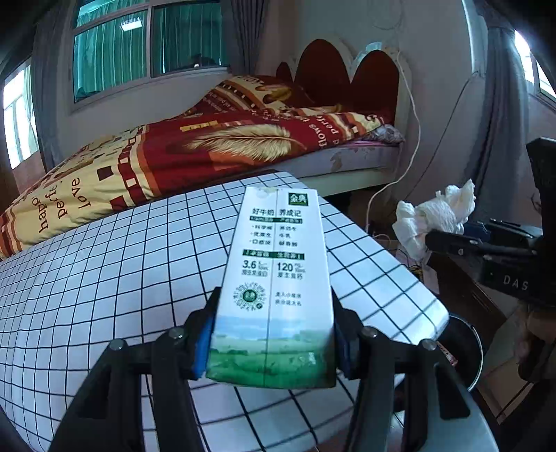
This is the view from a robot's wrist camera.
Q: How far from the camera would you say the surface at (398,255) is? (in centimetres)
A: 86.5
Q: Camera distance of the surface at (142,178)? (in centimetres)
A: 45.9
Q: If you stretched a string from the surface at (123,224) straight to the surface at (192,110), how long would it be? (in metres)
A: 1.485
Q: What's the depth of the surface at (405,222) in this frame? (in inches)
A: 6.1
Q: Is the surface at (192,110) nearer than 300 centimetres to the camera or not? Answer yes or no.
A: Yes
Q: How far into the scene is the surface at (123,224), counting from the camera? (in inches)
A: 15.3
